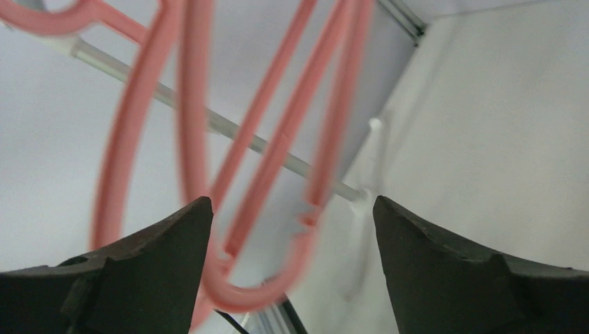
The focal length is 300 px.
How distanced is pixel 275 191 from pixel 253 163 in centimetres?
9.4

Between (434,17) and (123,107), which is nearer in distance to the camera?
(123,107)

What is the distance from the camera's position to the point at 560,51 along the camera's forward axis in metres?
0.413

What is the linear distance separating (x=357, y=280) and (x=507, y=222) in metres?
0.261

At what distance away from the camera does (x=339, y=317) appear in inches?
21.16

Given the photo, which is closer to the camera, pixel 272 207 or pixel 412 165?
pixel 412 165

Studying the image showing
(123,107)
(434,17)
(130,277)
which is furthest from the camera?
(434,17)

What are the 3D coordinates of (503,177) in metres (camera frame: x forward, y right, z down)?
(0.409, 0.284, 0.014)

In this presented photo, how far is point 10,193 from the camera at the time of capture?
1.690 feet

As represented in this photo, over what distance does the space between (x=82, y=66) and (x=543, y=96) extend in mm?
710

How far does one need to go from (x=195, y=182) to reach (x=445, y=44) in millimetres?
598

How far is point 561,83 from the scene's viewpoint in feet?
1.304

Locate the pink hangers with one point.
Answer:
(191, 104)

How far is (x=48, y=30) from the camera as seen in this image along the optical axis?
0.212m

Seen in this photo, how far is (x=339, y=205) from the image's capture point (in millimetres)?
647

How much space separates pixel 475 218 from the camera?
0.416 metres

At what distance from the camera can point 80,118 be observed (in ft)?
1.705

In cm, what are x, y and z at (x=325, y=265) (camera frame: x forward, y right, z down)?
(61.8, 5.9, 20.3)
